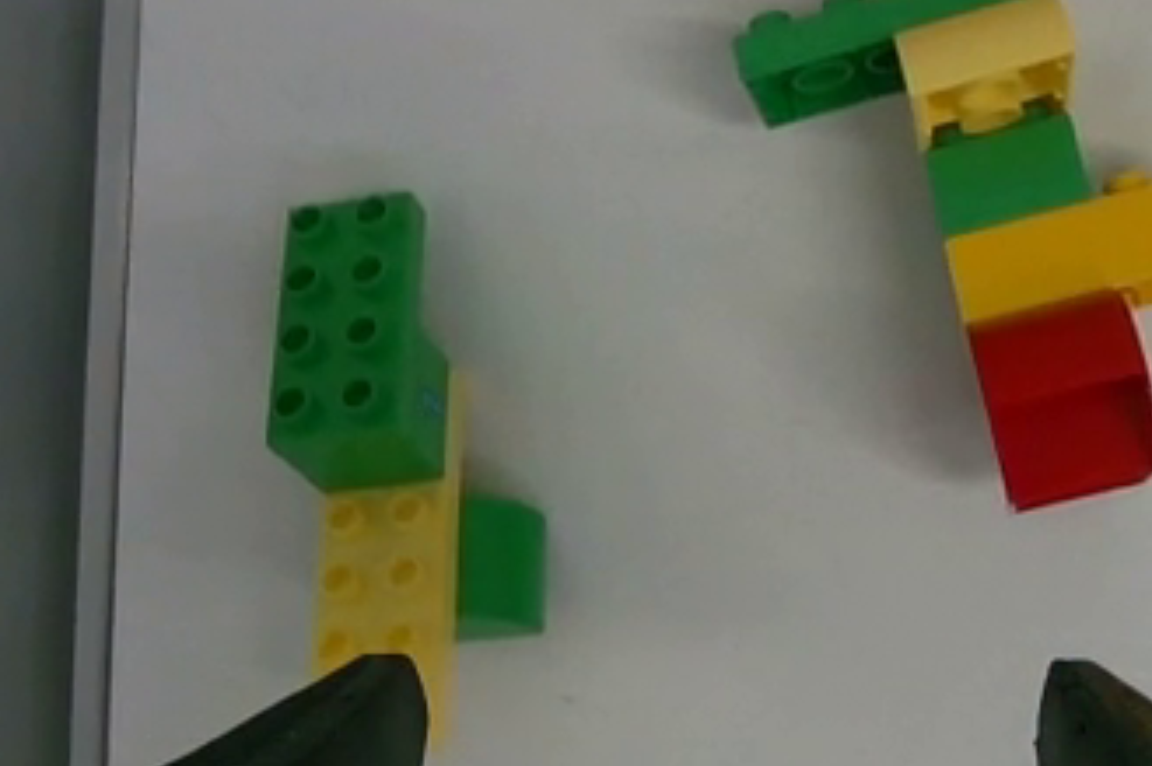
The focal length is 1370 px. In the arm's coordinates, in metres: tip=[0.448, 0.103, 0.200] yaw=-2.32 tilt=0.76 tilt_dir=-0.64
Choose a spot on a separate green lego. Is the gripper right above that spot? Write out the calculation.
Separate green lego: pixel (358, 389)
Spot straight below the gripper: (844, 498)
Offset right in the picture ≈ -0.105 m
Offset up in the picture ≈ 0.029 m
Picture right, in the arm's axes = (cos(yaw), sin(yaw)) = (cos(-2.32), sin(-2.32)) = (-0.681, -0.732)
Picture up, in the arm's axes = (-sin(yaw), cos(yaw)) = (0.732, -0.681)
Move = offset right × picture right + offset up × picture up = -0.105 × (-0.681, -0.732) + 0.029 × (0.732, -0.681) = (0.093, 0.057) m
Target = tip + move = (0.448, 0.103) + (0.093, 0.057) = (0.541, 0.160) m
Distance to move = √(0.093² + 0.057²) = 0.109 m
Lined up (within 0.02 m)? 0.109 ≥ 0.02, so no
